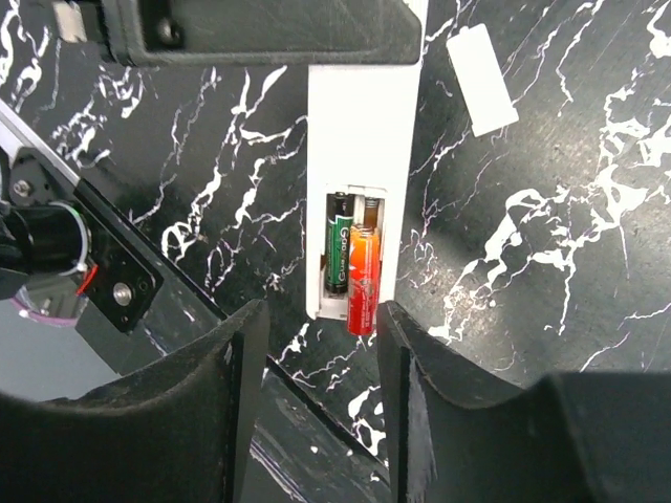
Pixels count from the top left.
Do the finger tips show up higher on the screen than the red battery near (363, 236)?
No

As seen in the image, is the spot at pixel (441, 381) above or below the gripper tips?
Below

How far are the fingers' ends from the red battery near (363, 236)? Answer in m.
Approx. 0.033 m

